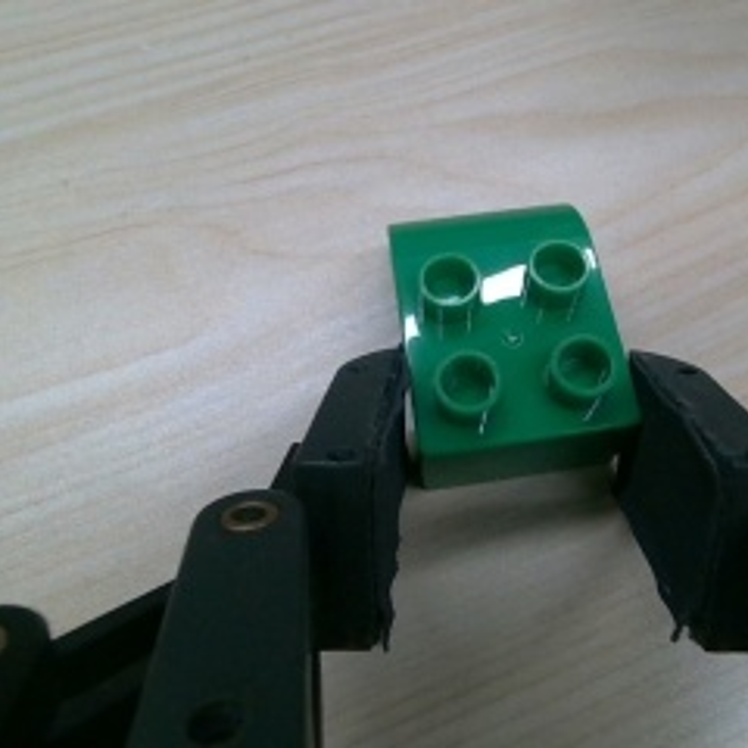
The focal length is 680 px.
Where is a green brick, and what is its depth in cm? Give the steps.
Pixel: (525, 403)
Opposite edges: (411, 356), (614, 328)
Apparent span = √((614 − 411)² + (356 − 328)²) = 205 px
Actual span ≈ 2.8 cm
Distance from the camera = focal length × actual span / apparent span = 680 × 2.8 / 205 = 9.3 cm
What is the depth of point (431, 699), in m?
0.10
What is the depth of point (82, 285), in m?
0.13
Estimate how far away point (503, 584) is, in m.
0.10
